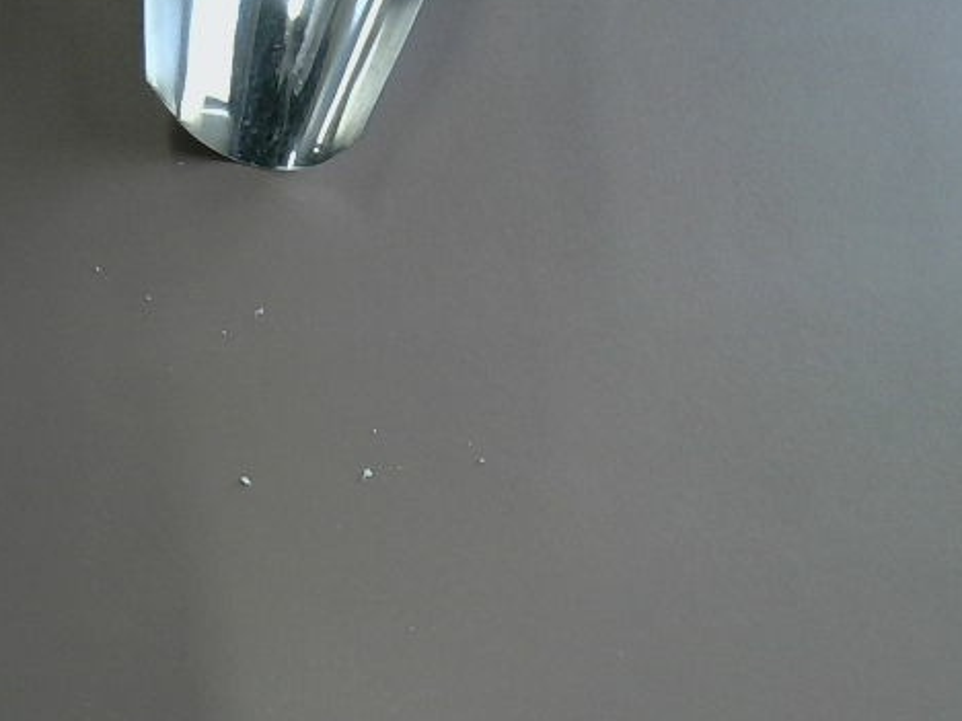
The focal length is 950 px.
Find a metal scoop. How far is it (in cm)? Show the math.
Location: (294, 9)
Opposite edges: (142, 28), (412, 28)
Apparent span = 412 - 142 = 270 px
Actual span ≈ 8.2 cm
Depth = focal length · actual span / apparent span = 950 · 8.2 / 270 = 28.9 cm
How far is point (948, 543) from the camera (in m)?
0.324
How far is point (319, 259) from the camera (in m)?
0.313
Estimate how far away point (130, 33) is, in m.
0.310
